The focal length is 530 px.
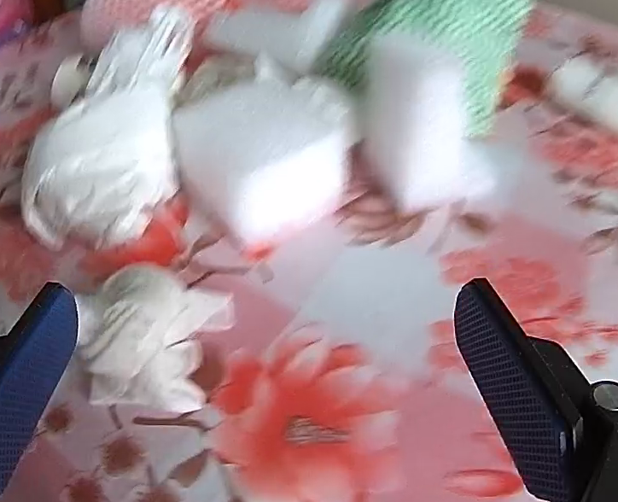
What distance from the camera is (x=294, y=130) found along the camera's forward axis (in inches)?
9.21

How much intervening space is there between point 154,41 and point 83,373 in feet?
0.57

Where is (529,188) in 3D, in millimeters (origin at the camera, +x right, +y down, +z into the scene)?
(127, -32, 282)

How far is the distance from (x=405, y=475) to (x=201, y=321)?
0.329 ft

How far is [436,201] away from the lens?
26.8 centimetres

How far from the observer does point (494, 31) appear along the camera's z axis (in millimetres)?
284

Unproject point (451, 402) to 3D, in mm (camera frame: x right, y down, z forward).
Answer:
(56, 61, 198)

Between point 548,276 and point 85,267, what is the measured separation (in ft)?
0.74

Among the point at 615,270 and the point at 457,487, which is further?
the point at 615,270

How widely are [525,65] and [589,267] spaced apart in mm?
218

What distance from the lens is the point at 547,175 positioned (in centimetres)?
29.0

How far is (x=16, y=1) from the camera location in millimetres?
425

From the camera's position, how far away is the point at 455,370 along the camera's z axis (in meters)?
0.21

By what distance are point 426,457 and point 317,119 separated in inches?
6.12

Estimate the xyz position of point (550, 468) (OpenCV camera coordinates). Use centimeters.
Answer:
(4.1, 3.9, 7.9)

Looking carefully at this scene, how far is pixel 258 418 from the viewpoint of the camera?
0.20 meters

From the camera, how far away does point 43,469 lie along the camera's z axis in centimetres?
17.4

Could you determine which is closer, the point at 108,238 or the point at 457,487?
the point at 457,487

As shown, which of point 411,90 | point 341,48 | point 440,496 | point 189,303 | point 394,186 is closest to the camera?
point 440,496

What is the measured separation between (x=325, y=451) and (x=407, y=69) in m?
0.16

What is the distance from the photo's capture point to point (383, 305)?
231 mm

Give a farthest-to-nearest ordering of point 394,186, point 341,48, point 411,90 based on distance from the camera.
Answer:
point 341,48, point 394,186, point 411,90

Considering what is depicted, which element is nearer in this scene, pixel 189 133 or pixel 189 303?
pixel 189 303
